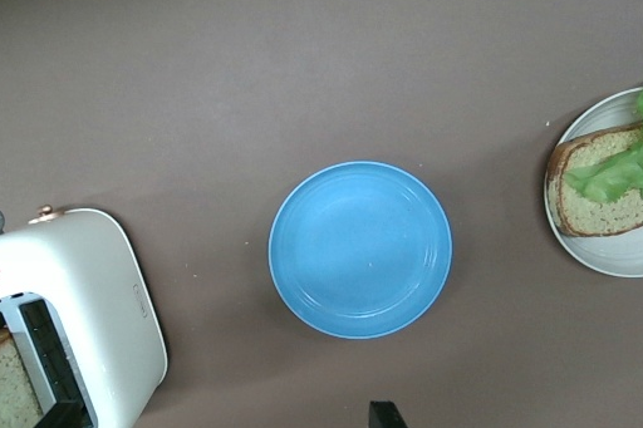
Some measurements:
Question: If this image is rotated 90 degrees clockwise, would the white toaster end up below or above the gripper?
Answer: Above

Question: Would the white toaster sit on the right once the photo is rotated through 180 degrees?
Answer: Yes

